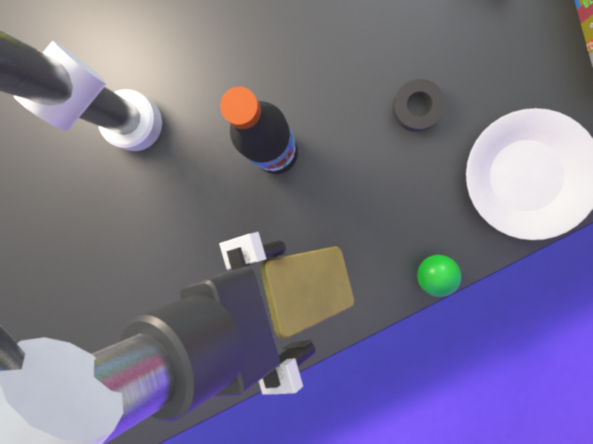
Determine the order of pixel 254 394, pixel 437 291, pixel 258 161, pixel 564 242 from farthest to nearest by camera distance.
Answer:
pixel 564 242
pixel 254 394
pixel 437 291
pixel 258 161

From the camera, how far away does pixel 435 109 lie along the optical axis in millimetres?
528

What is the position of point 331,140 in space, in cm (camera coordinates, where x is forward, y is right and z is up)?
(55.7, 4.7, 10.9)

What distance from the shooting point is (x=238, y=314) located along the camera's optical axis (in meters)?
0.29

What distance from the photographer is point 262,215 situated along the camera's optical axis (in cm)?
56.5

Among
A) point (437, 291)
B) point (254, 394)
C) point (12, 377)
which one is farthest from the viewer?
point (254, 394)

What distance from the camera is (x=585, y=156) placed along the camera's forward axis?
1.696 ft

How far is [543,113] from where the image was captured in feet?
1.69

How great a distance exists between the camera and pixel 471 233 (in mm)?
544

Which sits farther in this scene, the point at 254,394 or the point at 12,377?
the point at 254,394

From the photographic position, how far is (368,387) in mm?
794

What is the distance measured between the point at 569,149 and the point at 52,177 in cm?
68.9

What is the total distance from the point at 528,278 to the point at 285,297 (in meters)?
0.74

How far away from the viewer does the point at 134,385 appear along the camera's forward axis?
0.21 metres

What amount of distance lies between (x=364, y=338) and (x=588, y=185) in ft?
1.11

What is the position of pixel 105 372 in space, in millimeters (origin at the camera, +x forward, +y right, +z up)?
(208, -95, -75)

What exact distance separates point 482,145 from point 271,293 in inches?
13.59

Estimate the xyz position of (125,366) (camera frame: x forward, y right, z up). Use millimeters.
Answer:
(216, -88, -75)

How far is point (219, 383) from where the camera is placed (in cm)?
25.6

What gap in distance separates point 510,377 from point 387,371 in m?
0.27

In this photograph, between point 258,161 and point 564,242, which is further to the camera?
point 564,242

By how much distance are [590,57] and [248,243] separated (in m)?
0.51
